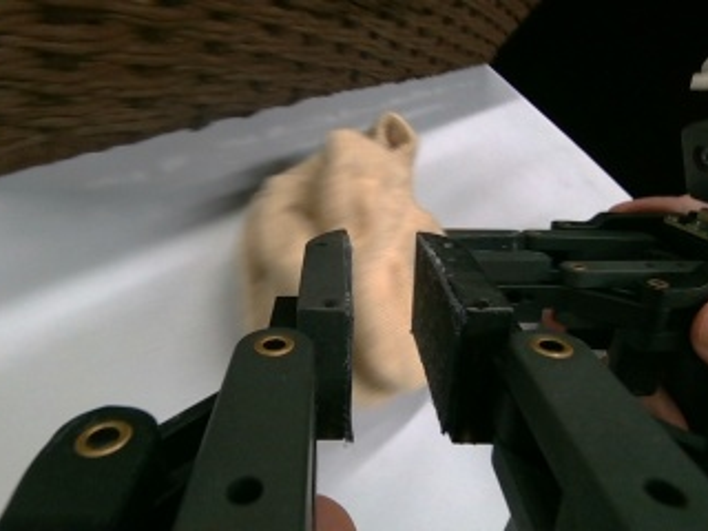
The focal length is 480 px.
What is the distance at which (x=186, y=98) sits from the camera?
0.166 metres

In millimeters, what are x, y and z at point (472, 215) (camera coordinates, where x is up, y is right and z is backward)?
(25, 60, -248)

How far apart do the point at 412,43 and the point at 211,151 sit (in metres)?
0.148

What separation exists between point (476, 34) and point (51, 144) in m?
0.281

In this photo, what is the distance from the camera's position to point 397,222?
0.165 meters

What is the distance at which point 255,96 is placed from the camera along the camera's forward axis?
196mm

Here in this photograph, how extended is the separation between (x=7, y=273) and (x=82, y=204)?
0.101ft

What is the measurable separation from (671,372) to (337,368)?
0.123 meters

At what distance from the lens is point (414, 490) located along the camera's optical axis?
5.59 inches

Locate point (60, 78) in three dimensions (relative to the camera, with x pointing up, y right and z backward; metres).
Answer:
(0.050, -0.078, -0.124)

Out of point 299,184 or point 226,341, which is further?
point 299,184

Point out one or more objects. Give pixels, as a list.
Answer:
- sock (352, 222)

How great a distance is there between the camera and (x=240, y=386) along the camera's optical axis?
0.064 m

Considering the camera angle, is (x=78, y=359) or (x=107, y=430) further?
(x=78, y=359)

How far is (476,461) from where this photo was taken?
6.29 inches

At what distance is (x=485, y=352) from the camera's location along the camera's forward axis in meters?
0.077

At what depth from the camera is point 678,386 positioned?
150 mm

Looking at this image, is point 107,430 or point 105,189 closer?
point 107,430
